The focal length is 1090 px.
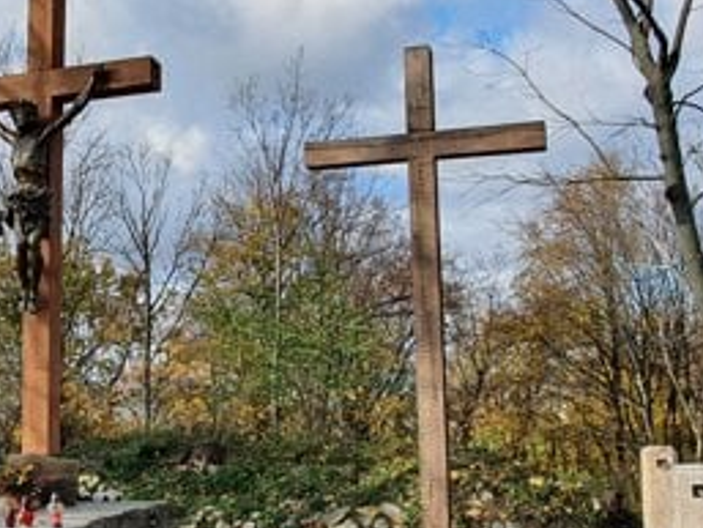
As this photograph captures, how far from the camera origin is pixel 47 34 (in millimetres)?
8781

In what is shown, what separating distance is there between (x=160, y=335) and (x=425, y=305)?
17103mm

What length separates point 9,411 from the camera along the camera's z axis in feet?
69.4

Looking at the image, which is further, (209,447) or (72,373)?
(72,373)

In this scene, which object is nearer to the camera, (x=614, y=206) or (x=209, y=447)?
(x=209, y=447)

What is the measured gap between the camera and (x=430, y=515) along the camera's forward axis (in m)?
7.46

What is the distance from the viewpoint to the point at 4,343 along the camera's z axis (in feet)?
66.9

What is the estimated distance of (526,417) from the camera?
2363cm

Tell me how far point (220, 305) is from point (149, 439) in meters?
7.65

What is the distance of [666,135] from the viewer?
24.6 ft

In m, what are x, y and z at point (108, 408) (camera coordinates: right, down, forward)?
(-5.26, 3.15, 23.16)

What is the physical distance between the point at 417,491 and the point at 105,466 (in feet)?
12.9

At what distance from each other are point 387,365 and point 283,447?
790cm

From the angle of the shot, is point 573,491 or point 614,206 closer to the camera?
point 573,491

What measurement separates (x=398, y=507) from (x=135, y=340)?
13.3m

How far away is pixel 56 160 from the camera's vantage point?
28.1 ft

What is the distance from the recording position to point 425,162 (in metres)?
7.84

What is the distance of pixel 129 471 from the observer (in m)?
12.9

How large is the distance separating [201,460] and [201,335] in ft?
35.8

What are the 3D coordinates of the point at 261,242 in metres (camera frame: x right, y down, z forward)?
(-1.96, -0.47, 23.64)

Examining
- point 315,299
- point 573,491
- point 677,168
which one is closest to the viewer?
point 677,168

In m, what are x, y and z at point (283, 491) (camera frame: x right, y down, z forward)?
(-0.75, 2.46, 11.83)

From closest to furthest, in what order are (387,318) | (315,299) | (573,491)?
(573,491), (315,299), (387,318)
